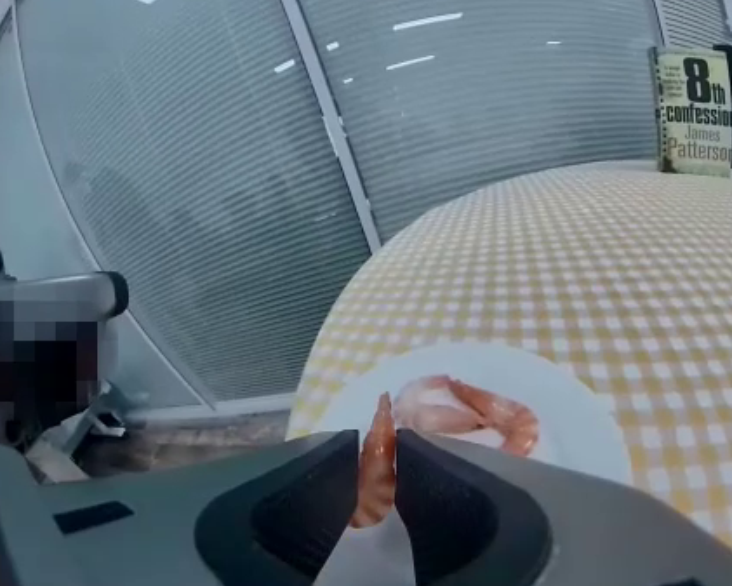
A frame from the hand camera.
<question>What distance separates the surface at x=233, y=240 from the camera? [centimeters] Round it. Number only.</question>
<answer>77</answer>
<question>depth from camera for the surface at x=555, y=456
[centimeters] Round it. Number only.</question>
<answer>9</answer>
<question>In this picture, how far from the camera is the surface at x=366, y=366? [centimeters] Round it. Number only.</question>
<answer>19</answer>
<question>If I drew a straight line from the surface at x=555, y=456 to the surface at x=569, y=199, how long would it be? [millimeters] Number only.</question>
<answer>405</answer>
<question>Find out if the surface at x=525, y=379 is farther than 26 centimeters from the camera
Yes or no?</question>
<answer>no</answer>
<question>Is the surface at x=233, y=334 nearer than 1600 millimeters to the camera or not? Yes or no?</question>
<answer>yes</answer>
